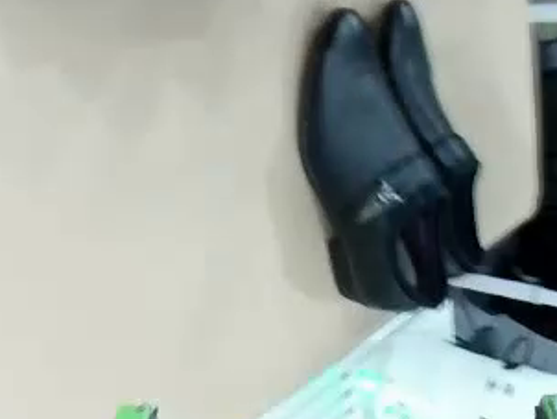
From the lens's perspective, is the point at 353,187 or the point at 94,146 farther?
the point at 353,187

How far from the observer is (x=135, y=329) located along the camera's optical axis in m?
0.47

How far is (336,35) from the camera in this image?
540 millimetres

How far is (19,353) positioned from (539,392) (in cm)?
64.2

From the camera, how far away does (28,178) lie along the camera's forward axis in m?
0.40

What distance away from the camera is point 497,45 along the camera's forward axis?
786 mm

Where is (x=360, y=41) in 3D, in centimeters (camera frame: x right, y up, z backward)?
(6.7, 14.1, -54.7)

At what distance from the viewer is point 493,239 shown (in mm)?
832

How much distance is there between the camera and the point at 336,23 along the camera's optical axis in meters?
0.54

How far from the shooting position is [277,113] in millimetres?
545

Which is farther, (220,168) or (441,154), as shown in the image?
(441,154)

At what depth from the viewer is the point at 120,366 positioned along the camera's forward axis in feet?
1.52

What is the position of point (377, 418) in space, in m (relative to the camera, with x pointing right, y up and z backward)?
(0.134, -0.290, -0.891)

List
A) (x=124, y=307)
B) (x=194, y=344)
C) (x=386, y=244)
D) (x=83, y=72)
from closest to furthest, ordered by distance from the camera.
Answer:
1. (x=83, y=72)
2. (x=124, y=307)
3. (x=194, y=344)
4. (x=386, y=244)

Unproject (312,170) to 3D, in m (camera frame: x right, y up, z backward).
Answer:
(0.029, 0.033, -0.572)

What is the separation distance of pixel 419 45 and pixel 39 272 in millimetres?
390

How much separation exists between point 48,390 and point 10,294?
0.07m

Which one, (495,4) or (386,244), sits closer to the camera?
(386,244)

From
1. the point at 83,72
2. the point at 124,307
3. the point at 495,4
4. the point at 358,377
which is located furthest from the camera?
the point at 358,377

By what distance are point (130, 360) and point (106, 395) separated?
0.03 meters

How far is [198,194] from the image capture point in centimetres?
49.9

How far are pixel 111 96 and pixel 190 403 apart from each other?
0.24 m

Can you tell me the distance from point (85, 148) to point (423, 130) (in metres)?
0.29
